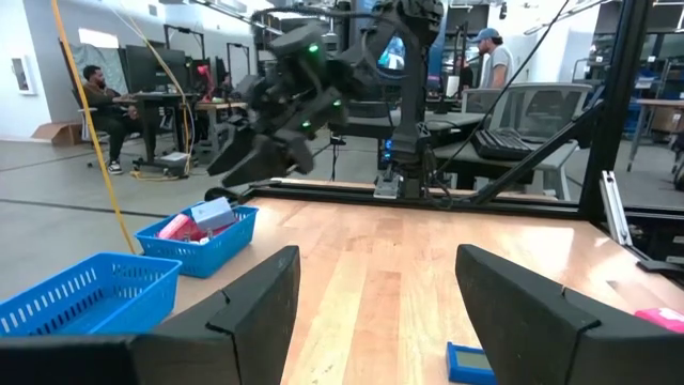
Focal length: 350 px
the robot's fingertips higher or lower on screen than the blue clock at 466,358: Higher.
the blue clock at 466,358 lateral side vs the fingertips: Right.
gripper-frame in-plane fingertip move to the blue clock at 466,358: Right by 4 inches, down by 8 inches.
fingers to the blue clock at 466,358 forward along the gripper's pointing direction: 6 inches.
